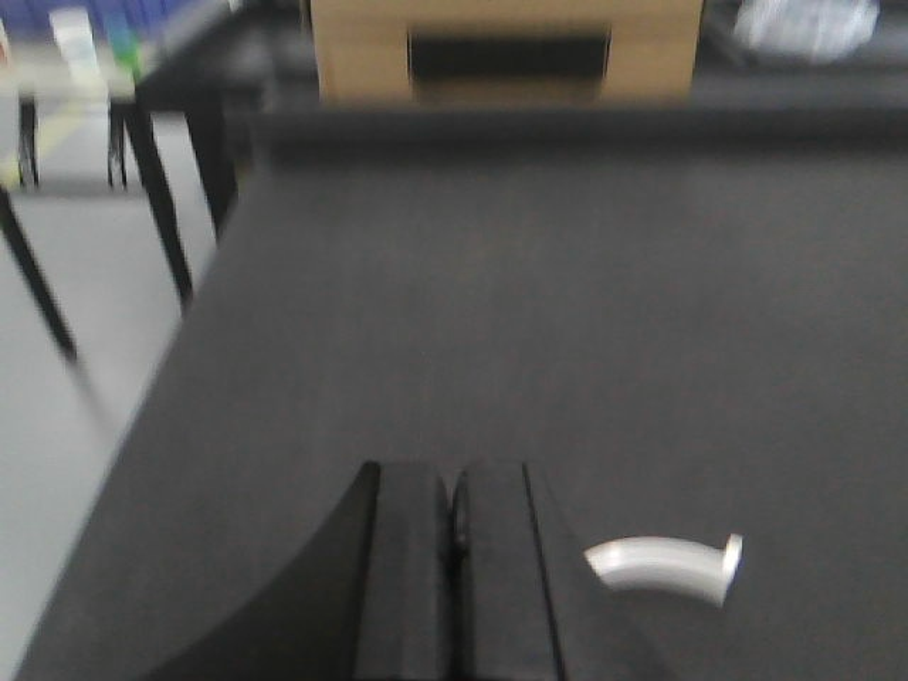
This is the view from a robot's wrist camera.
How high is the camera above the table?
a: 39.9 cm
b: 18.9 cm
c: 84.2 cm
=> a
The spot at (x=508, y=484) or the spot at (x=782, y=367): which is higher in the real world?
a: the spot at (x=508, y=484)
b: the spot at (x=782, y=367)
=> a
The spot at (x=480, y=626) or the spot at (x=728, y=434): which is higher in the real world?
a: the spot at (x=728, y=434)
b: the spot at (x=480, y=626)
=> b
